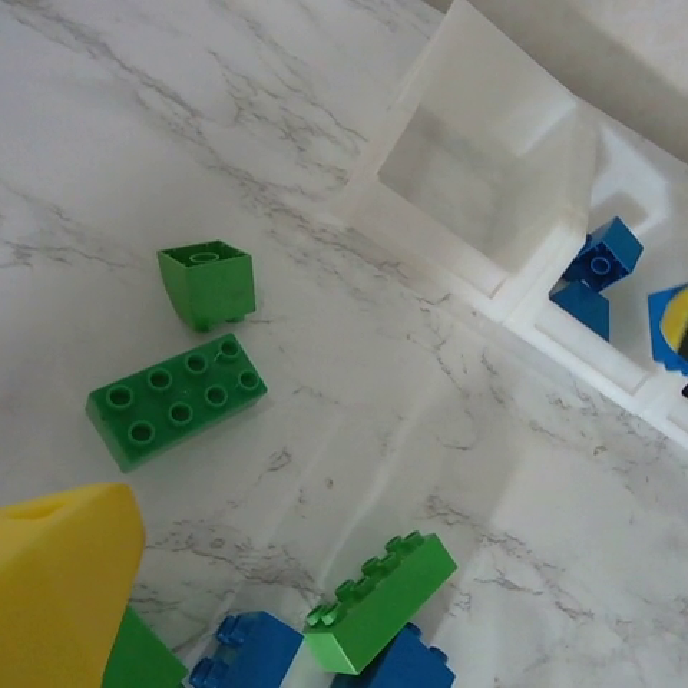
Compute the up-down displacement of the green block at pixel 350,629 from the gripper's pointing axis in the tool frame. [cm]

down 13.0 centimeters

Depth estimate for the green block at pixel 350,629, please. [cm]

~21.5 centimeters

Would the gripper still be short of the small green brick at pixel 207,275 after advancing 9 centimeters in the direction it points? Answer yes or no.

yes

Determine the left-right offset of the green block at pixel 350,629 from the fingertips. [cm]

left 2.8 centimeters

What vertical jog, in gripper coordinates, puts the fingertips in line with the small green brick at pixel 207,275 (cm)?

down 2.3 centimeters

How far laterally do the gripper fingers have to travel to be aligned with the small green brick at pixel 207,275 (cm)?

left 9.6 centimeters

